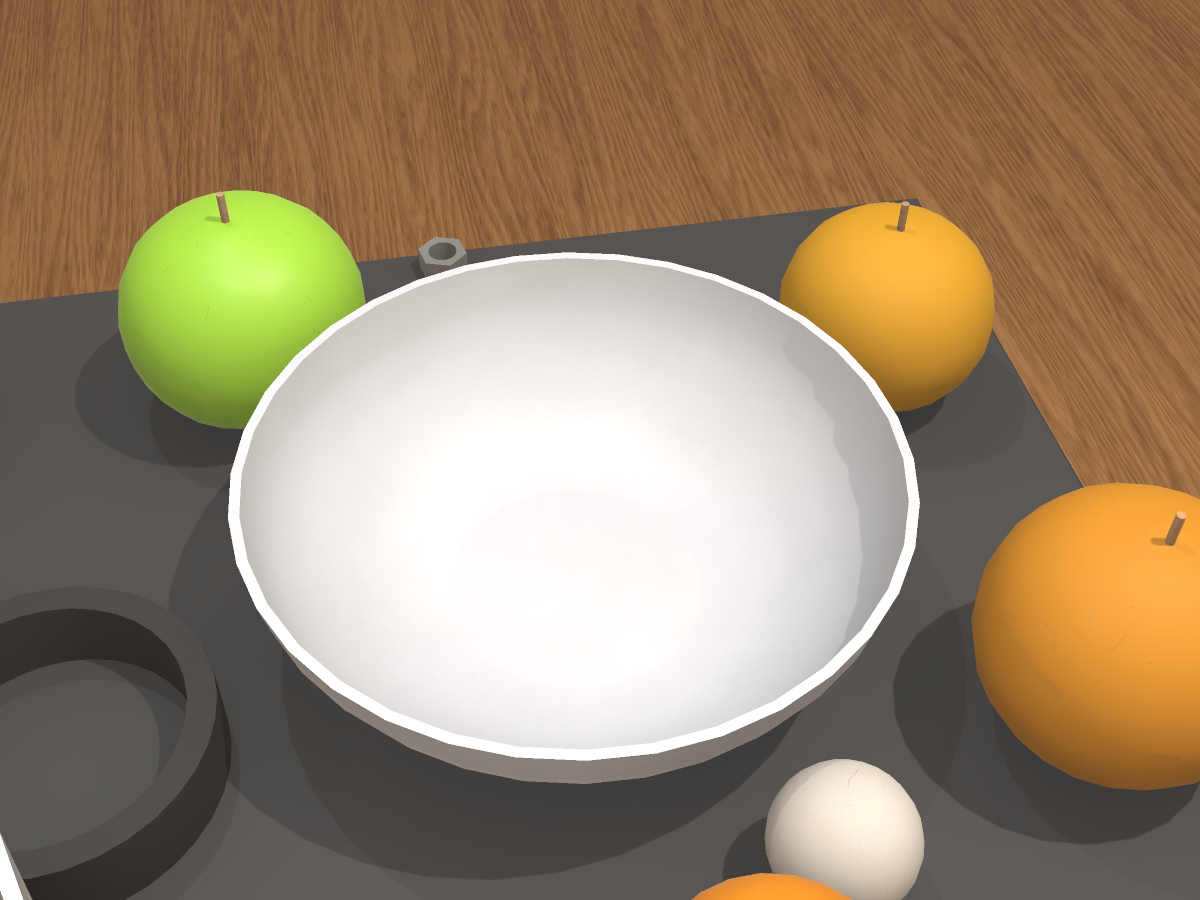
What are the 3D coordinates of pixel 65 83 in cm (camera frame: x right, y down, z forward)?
(-69.0, -47.3, 192.8)

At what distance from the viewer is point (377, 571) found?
450 mm

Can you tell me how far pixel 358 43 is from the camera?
78.91 inches

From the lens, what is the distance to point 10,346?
533mm

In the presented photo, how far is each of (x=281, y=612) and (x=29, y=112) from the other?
1677 millimetres

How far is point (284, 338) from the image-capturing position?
1.508 feet

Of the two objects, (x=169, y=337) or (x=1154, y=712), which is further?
(x=169, y=337)

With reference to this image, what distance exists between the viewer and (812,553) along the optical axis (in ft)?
1.46

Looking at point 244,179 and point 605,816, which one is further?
point 244,179

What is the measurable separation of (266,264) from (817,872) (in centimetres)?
24.2

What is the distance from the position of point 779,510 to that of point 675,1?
175.2cm

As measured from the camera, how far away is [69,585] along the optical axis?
45.7cm

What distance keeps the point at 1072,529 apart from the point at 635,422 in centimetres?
15.7

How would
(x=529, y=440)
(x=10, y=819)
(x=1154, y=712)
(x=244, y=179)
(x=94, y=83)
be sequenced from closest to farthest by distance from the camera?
(x=1154, y=712) < (x=10, y=819) < (x=529, y=440) < (x=244, y=179) < (x=94, y=83)

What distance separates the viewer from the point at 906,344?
18.48 inches

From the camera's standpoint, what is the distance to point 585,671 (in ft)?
1.42

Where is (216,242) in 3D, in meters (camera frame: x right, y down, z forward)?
(-0.118, -0.064, 0.459)
